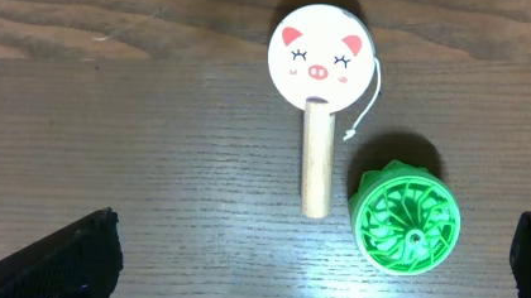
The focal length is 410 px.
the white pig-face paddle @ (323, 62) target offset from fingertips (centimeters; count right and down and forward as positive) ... 1, 0, 10
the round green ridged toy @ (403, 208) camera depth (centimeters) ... 19
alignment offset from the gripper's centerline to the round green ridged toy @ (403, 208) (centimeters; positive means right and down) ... 4, 6
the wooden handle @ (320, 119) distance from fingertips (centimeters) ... 10
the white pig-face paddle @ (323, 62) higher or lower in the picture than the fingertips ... higher
